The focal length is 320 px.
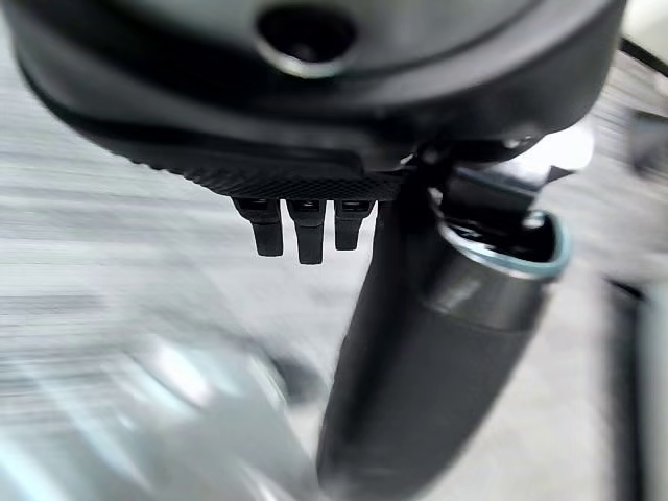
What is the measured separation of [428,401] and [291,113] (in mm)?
77

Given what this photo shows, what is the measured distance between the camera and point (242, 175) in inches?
2.85

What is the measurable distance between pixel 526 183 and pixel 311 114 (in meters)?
0.05

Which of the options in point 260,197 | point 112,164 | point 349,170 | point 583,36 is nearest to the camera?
point 583,36

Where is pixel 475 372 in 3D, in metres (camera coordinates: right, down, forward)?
(0.032, 0.027, 0.079)

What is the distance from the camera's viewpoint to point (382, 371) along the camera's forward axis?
0.292 feet

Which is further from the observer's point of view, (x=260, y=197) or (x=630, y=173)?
(x=630, y=173)

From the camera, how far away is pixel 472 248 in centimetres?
6.9

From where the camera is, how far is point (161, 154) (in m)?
0.06

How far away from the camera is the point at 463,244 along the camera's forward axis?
0.229 feet

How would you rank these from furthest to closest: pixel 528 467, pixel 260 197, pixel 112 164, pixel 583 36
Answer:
pixel 528 467 > pixel 112 164 > pixel 260 197 > pixel 583 36

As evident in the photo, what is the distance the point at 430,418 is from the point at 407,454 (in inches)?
0.68

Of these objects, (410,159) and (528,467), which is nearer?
(410,159)

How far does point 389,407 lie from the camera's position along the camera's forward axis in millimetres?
91

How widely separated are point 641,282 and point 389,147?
1.30m

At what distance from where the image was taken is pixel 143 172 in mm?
537

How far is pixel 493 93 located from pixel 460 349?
0.180 ft

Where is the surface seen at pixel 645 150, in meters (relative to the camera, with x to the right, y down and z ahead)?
(0.978, -0.370, 1.032)

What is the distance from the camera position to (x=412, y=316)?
78mm

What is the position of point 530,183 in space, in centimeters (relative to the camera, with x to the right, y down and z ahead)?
(4.1, -1.8, 7.1)

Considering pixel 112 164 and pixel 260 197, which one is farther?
pixel 112 164

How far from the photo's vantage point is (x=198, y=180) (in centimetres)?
7.8

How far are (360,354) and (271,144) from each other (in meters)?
0.07
